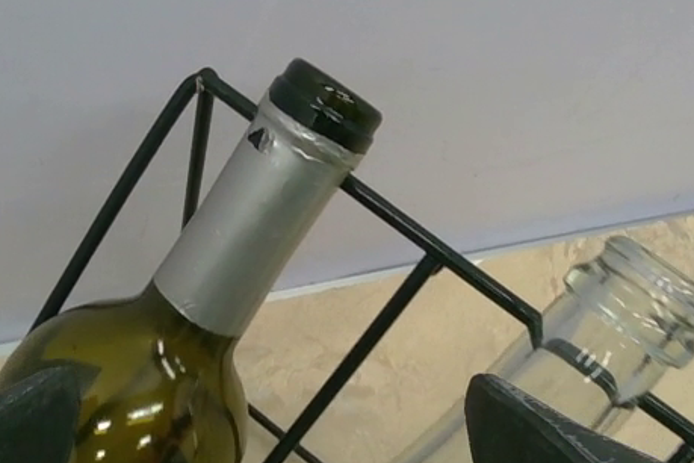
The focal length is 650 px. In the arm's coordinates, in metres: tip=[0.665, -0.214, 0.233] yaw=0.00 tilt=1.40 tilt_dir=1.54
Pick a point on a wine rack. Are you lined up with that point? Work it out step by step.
Wine rack: at (203, 85)
Where the gripper would land, going straight down: (244, 441)
Error right in the picture ~ -0.023 m
Error up in the picture ~ 0.085 m
Picture right, in the arm's axes = (cos(yaw), sin(yaw)) = (cos(0.00), sin(0.00)) = (1.000, 0.000)
Picture up, in the arm's axes = (-sin(yaw), cos(yaw)) = (0.000, 1.000)
Move = error right * picture right + error up * picture up = -0.023 * (1.000, 0.000) + 0.085 * (0.000, 1.000) = (-0.023, 0.085) m
Target = tip + move = (0.665, -0.214) + (-0.023, 0.085) = (0.642, -0.129) m
Distance to move = sqrt((-0.023)**2 + 0.085**2) = 0.088 m
Lined up (within 0.02 m)? 0.088 >= 0.02, so no
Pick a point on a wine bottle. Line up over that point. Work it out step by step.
Wine bottle: at (154, 462)
Where the gripper would land, going straight down: (244, 441)
Error right in the picture ~ -0.024 m
Error up in the picture ~ -0.010 m
Picture right, in the arm's axes = (cos(yaw), sin(yaw)) = (cos(0.00), sin(0.00)) = (1.000, 0.000)
Picture up, in the arm's axes = (-sin(yaw), cos(yaw)) = (0.000, 1.000)
Move = error right * picture right + error up * picture up = -0.024 * (1.000, 0.000) + (-0.010) * (0.000, 1.000) = (-0.024, -0.010) m
Target = tip + move = (0.665, -0.214) + (-0.024, -0.010) = (0.641, -0.224) m
Distance to move = sqrt((-0.024)**2 + (-0.010)**2) = 0.026 m
Lined up before the move (within 0.02 m)? 0.026 >= 0.02, so no
